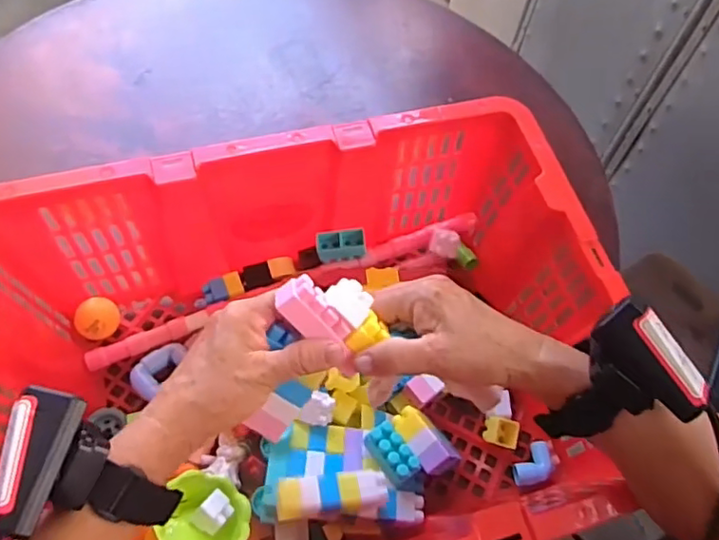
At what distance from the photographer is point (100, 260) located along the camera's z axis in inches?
21.00

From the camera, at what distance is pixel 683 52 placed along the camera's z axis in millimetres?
863

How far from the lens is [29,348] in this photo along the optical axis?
1.560 feet

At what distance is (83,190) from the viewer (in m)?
0.476

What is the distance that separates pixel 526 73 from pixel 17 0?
140.2 cm

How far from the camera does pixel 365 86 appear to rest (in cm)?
78.0

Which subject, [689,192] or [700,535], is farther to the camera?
[689,192]

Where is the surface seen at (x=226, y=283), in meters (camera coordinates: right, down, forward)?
(-0.128, 0.013, 0.582)

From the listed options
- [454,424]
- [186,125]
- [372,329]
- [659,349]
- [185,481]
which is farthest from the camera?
[186,125]

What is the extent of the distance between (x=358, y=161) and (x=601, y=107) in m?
0.707

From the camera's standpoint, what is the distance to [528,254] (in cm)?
56.0

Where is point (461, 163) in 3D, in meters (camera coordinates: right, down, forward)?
(0.097, -0.102, 0.580)

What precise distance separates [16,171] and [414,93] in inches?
18.72

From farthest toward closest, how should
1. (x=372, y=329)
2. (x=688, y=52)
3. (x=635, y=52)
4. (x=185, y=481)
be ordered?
(x=635, y=52)
(x=688, y=52)
(x=185, y=481)
(x=372, y=329)

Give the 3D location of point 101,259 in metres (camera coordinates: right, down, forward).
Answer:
(-0.227, -0.010, 0.532)

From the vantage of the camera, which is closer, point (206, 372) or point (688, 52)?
point (206, 372)

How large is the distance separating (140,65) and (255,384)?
55.3 cm

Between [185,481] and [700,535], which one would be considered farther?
[185,481]

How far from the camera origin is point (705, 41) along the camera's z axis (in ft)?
2.713

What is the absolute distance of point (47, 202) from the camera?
0.470 metres

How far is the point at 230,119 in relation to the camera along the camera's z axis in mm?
722

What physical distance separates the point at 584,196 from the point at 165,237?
1.561 feet

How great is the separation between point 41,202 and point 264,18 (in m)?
0.465
